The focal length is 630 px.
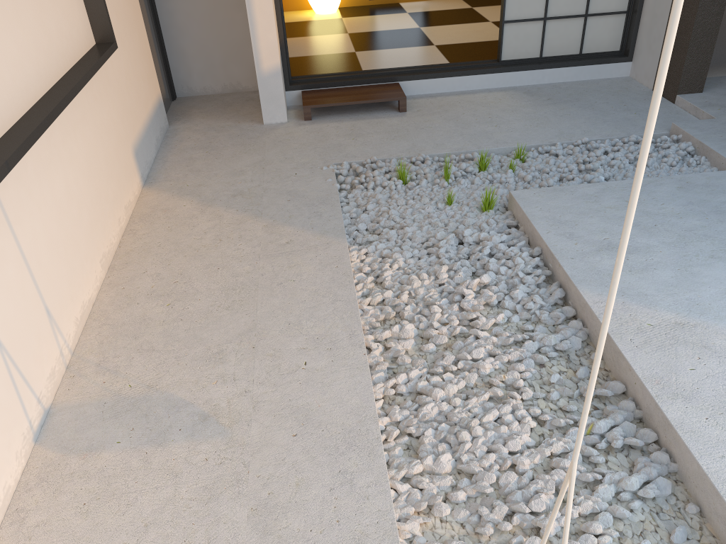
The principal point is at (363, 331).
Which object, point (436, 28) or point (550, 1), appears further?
point (436, 28)

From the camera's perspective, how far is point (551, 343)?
2.25 m

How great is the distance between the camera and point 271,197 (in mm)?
3317

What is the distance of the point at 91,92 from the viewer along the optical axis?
2.83 metres

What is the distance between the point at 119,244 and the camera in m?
2.99

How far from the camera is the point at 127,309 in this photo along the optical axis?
8.32 ft

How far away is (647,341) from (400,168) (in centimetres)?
171

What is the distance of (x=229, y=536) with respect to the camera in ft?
5.43

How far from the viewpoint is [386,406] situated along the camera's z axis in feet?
6.85

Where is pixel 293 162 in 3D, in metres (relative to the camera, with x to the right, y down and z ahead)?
(-0.41, -0.99, 3.68)

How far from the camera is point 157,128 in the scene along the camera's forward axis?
400cm

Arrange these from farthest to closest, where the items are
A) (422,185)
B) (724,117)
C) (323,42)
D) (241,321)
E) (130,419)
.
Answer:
1. (323,42)
2. (724,117)
3. (422,185)
4. (241,321)
5. (130,419)

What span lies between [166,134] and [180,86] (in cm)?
85

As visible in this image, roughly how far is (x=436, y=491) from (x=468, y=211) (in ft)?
5.67

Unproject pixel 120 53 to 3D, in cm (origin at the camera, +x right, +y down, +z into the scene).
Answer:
(-130, -149, 336)

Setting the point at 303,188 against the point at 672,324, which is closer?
the point at 672,324

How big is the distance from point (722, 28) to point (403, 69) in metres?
2.19

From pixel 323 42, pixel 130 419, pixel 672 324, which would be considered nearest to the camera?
pixel 130 419

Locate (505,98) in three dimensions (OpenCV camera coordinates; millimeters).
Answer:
(1003, -1646, 4418)

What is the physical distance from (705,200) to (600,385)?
4.48 ft

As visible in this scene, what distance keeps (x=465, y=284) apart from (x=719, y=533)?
50.4 inches

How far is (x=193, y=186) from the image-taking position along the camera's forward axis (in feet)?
11.4

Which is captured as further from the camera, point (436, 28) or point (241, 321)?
point (436, 28)
